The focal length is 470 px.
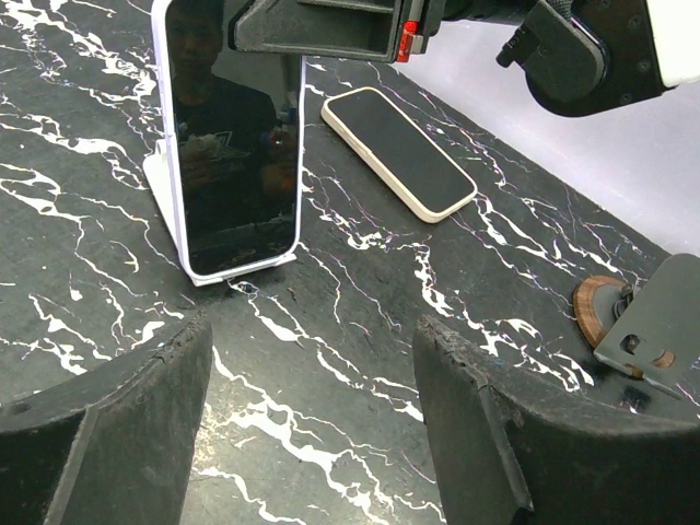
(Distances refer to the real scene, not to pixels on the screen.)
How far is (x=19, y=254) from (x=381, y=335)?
0.231 meters

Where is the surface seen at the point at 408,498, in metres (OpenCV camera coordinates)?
(0.033, 0.134, 0.270)

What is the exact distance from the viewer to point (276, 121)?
250 millimetres

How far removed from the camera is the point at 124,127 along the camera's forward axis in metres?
0.345

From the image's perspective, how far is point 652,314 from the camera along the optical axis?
36.9 centimetres

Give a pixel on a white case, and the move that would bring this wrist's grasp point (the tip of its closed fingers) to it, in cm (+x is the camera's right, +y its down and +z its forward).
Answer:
(234, 143), offset (-4.7, -8.1, 9.3)

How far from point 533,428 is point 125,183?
31.9 cm

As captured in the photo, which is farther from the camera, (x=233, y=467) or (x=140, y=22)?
(x=140, y=22)

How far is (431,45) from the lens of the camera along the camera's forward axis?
51.7cm

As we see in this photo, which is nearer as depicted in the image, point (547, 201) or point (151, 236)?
point (151, 236)

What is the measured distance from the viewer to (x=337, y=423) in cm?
27.9

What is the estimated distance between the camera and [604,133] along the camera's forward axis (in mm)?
496

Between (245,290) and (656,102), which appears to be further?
(656,102)

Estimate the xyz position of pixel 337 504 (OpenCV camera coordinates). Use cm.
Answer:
(-0.7, 13.1, 25.4)

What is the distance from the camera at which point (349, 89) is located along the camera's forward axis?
475mm

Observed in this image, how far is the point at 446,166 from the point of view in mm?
437

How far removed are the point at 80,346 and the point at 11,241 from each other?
8.1 centimetres

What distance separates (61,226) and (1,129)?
9.3 centimetres
